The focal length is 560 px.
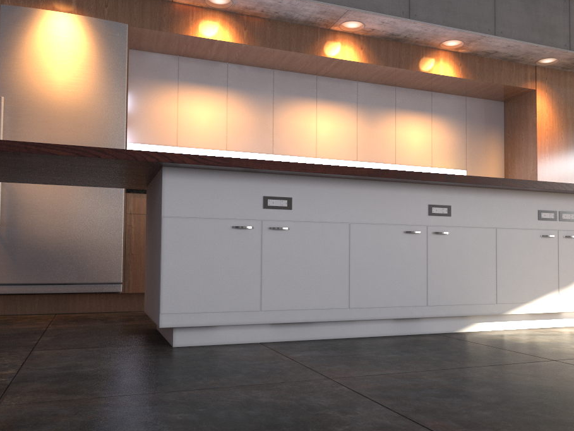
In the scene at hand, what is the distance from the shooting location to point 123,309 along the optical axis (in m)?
4.82

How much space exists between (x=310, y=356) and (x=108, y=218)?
2.75 meters

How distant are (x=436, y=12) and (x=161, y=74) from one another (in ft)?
8.92

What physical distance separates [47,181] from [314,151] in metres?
3.10

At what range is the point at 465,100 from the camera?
22.0 feet

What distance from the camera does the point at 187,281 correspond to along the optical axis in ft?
9.37

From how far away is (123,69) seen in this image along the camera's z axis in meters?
4.87

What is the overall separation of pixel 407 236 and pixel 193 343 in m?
1.37

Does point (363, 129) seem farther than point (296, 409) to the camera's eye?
Yes

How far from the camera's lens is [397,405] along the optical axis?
1.69 m

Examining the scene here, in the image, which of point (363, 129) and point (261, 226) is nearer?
point (261, 226)

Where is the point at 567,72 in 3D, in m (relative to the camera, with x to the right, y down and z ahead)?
(3.34, -1.71, 6.53)

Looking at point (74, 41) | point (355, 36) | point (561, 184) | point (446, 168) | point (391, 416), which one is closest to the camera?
point (391, 416)

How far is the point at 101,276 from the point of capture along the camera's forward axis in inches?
184

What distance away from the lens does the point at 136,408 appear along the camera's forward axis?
169 centimetres

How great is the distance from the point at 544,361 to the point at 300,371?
112cm

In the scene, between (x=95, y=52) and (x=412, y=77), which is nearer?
(x=95, y=52)

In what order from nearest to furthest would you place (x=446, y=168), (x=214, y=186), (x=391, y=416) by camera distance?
1. (x=391, y=416)
2. (x=214, y=186)
3. (x=446, y=168)

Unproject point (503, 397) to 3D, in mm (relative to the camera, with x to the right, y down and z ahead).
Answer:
(712, 597, 1778)

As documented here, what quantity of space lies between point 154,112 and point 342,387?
13.7 ft

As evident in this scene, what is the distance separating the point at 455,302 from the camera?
3357mm

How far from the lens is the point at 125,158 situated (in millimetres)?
2689

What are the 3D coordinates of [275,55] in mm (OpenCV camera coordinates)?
(-115, -1557, 5551)
